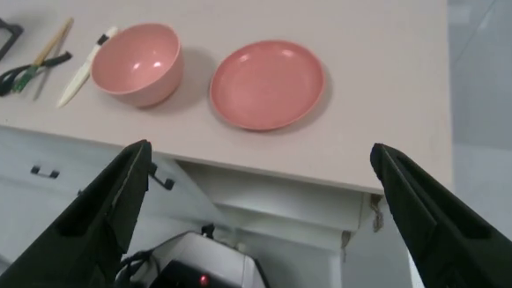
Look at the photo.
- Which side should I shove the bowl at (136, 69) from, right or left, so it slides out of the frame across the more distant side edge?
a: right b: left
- b
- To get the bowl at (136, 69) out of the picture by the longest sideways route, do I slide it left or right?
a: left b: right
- b
